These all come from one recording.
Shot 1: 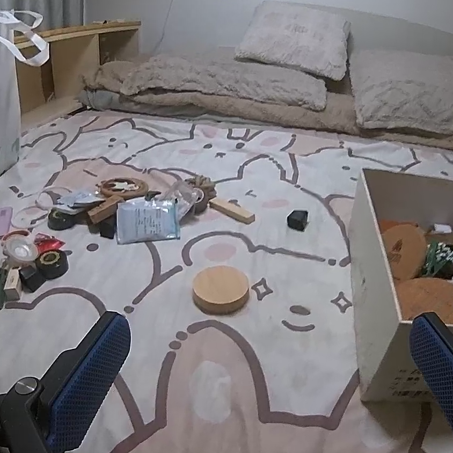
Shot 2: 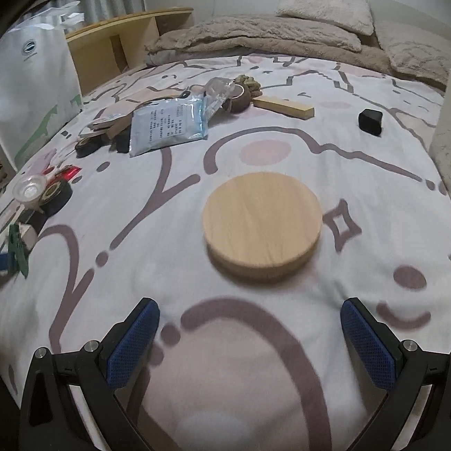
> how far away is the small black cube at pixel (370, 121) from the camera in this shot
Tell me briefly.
7.1 inches, roughly.
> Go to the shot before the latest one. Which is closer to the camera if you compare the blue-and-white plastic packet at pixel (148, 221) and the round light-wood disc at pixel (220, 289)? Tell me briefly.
The round light-wood disc, by the look of it.
